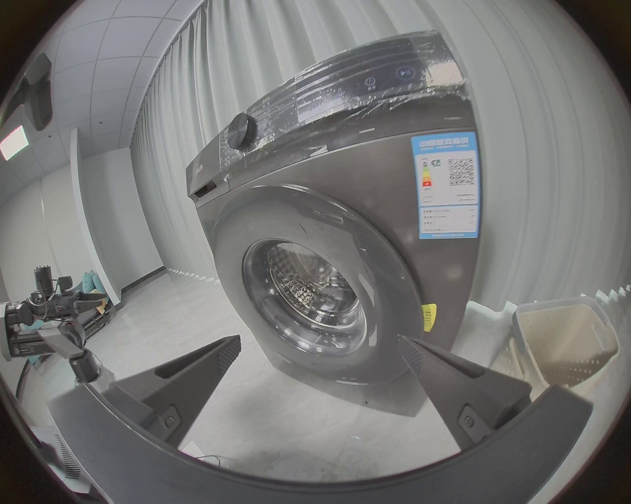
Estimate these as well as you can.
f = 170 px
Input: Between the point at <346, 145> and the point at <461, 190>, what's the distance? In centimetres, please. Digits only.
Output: 13.2
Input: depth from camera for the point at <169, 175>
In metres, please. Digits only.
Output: 1.421
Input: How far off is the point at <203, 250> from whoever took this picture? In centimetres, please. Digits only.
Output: 163.7
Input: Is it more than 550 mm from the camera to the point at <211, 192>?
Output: nope
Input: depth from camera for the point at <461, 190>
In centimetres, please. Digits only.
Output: 13.4
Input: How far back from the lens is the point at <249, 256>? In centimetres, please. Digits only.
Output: 36.6
